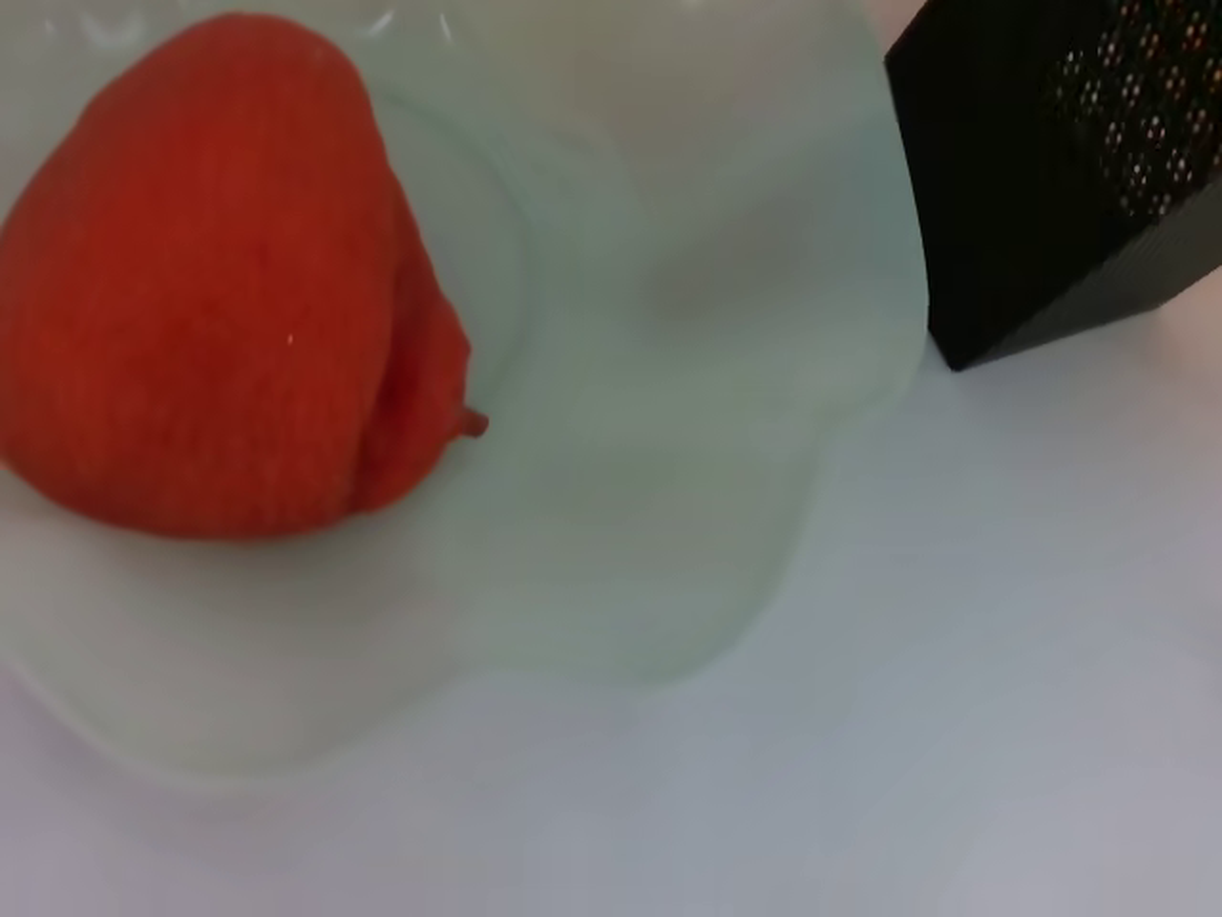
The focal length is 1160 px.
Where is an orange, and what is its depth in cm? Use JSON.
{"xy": [210, 287], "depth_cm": 16.2}
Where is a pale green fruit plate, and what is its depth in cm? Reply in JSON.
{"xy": [745, 363], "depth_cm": 22.4}
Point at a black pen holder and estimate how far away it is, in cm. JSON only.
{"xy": [1051, 172], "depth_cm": 23.9}
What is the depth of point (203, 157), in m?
0.162
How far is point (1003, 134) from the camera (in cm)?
24.7
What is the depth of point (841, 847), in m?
0.230
